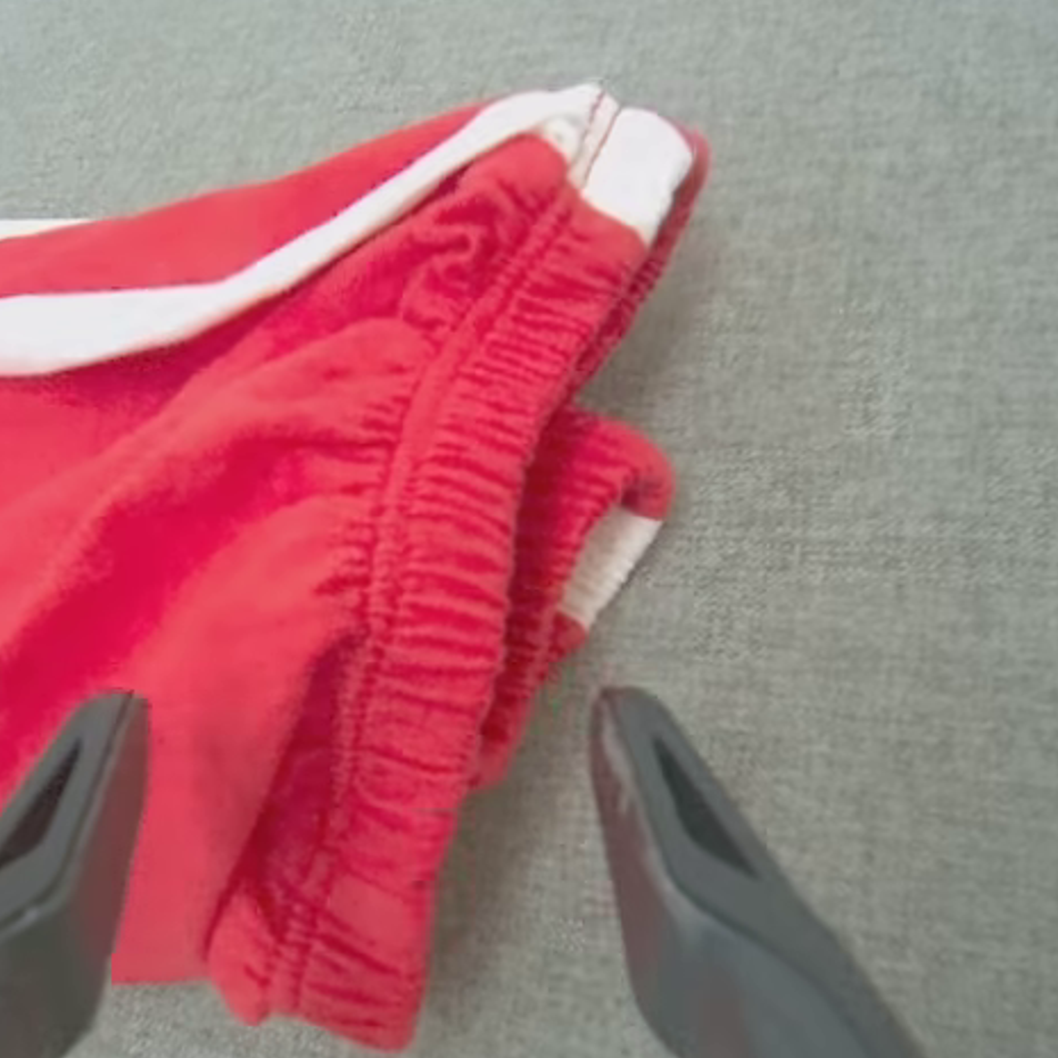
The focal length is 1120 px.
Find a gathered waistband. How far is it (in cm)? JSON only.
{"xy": [403, 588], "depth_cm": 12.9}
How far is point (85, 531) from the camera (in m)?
0.147
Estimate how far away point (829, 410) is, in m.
0.158
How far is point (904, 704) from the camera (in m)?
0.136
